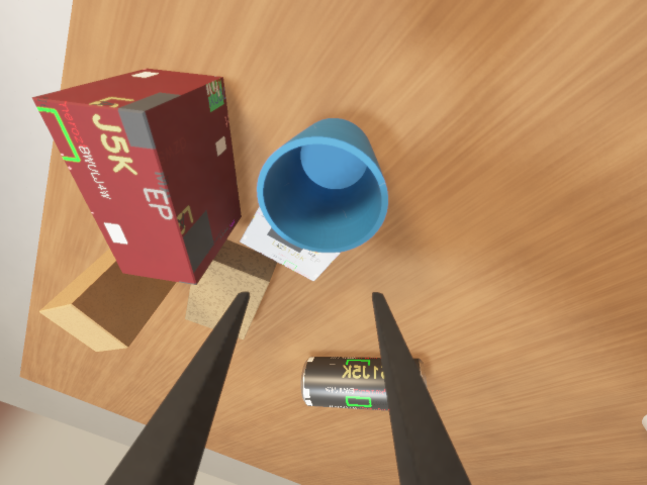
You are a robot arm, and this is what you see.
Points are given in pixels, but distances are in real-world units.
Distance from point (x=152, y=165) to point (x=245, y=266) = 12.7 cm
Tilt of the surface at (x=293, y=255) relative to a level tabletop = 0°
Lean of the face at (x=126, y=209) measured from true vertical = 90°
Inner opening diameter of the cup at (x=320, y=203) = 6.2 cm
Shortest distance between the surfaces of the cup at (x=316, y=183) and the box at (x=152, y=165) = 3.7 cm
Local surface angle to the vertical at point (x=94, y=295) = 0°
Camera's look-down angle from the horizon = 51°
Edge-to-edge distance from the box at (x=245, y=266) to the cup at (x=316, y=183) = 8.0 cm
